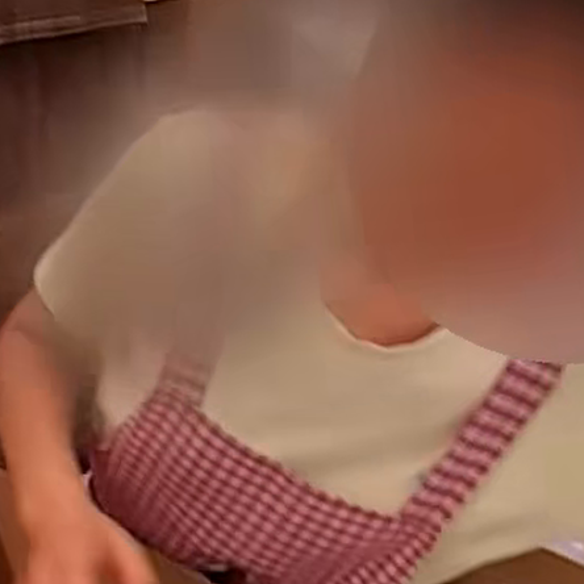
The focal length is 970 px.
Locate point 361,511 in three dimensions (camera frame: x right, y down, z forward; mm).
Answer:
(49, 156, 688)

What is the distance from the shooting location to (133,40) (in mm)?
1661

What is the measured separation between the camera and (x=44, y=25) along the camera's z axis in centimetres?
152.6

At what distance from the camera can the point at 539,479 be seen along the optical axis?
2.229ft

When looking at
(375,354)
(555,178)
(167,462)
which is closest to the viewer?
(555,178)

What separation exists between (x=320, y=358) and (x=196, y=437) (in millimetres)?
112

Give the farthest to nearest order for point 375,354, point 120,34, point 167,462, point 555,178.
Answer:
point 120,34, point 167,462, point 375,354, point 555,178

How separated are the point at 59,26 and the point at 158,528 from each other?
1044 mm

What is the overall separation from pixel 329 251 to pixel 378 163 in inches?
2.48

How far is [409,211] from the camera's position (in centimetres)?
60.0

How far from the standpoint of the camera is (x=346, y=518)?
0.690m

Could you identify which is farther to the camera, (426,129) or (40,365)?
(40,365)

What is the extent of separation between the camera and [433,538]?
0.701 m

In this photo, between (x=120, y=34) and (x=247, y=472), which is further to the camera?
(x=120, y=34)

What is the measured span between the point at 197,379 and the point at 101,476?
15.5 centimetres

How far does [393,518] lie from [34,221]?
3.634ft

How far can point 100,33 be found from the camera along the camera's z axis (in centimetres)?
162.7

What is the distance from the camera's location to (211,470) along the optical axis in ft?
2.268

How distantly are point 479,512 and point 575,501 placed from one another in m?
0.064

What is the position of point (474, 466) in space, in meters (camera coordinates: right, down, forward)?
(0.125, 0.121, 0.681)

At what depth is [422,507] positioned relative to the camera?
2.276 feet

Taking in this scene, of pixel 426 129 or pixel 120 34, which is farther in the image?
pixel 120 34

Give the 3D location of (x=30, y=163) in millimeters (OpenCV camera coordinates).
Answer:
(-434, -212, 1602)
